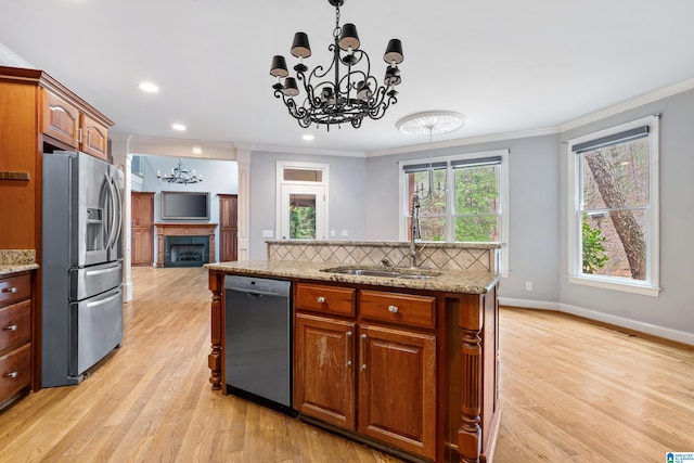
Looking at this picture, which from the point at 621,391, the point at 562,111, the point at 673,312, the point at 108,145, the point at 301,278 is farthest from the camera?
the point at 108,145

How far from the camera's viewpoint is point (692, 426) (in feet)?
6.21

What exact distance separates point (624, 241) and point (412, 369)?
3796mm

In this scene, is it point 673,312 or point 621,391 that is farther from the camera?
point 673,312

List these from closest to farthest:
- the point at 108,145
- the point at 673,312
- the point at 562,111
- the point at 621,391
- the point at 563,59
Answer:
the point at 621,391, the point at 563,59, the point at 673,312, the point at 562,111, the point at 108,145

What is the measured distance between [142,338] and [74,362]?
1023mm

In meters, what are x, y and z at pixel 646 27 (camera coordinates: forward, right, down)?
(2.35, 2.14, -1.46)

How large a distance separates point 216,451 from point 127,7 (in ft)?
8.88

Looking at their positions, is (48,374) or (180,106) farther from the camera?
(180,106)

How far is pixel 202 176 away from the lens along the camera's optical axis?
10.3m

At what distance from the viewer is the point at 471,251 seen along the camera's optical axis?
77.5 inches

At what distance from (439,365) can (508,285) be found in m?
3.99

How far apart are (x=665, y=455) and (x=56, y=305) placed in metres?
3.80

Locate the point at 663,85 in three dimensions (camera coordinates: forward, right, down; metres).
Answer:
(3.31, 3.18, -1.47)

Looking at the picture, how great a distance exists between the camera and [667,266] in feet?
11.2

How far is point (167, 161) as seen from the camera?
1042 cm

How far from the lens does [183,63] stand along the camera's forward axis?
2848mm

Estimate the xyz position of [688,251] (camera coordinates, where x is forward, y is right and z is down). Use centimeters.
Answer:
(325, 337, 19)

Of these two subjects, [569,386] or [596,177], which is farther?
[596,177]

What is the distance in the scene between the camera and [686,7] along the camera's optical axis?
213 cm

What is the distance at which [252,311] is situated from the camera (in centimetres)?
207

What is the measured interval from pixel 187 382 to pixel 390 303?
1822 mm

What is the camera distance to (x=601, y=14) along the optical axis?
220cm
